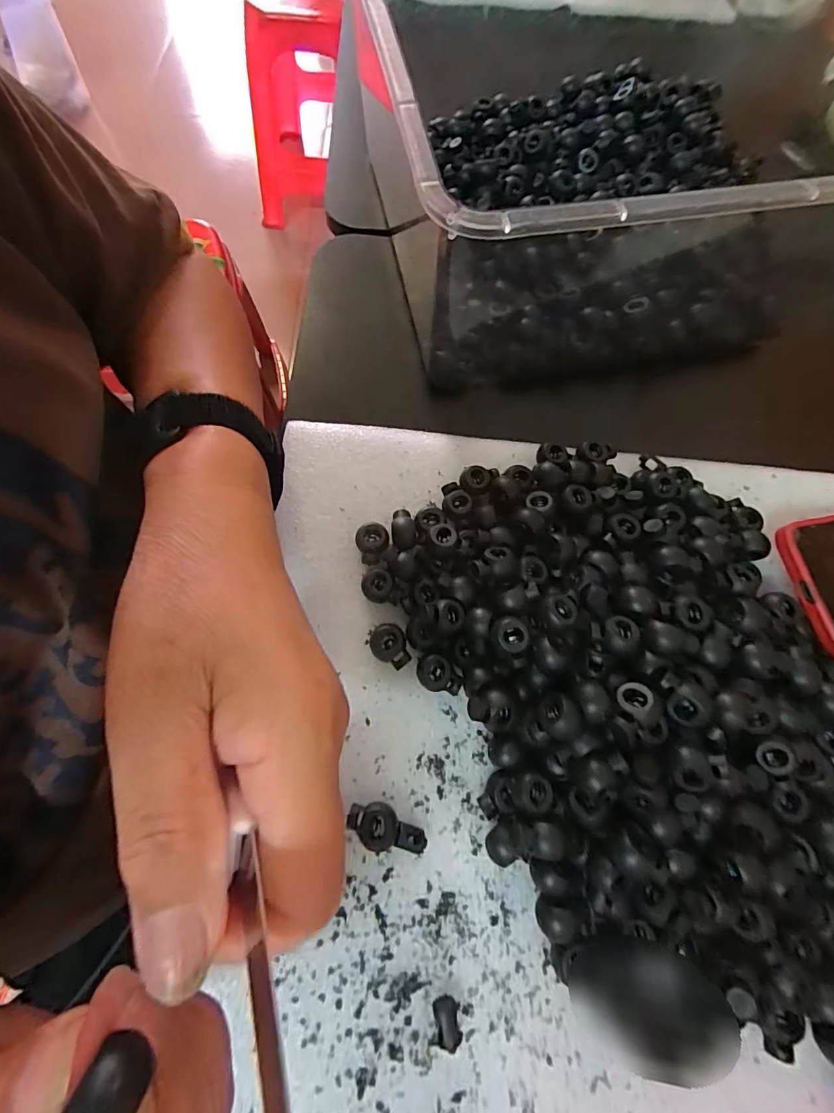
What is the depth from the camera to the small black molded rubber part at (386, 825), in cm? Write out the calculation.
Opposite edges: (347, 827), (423, 830)
True size across the view ≈ 3.4 cm
Apparent size = √((423 - 347)² + (830 - 827)²) = 76 px
Focal length ≈ 470 px
Depth = focal length · true size / apparent size = 470 · 3.4 / 76 = 21.0 cm
